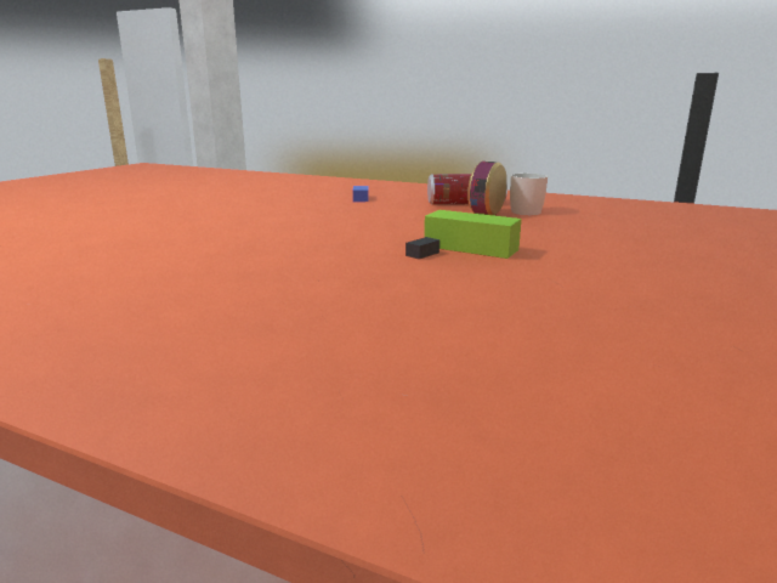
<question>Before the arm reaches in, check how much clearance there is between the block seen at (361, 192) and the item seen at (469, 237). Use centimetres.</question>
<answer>29 centimeters</answer>
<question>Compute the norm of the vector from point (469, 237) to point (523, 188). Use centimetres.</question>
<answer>26 centimeters</answer>
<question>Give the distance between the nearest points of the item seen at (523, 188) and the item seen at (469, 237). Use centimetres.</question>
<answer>21 centimeters</answer>
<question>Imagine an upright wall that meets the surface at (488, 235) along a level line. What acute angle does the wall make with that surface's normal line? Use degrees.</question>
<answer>90°</answer>
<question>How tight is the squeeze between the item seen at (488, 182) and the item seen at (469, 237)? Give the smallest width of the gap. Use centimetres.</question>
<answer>14 centimeters</answer>
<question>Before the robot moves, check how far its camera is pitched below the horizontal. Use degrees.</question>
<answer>20°</answer>
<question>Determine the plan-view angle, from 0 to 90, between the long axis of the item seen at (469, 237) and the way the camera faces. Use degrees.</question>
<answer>61°</answer>
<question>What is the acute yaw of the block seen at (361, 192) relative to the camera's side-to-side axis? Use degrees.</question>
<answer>88°</answer>
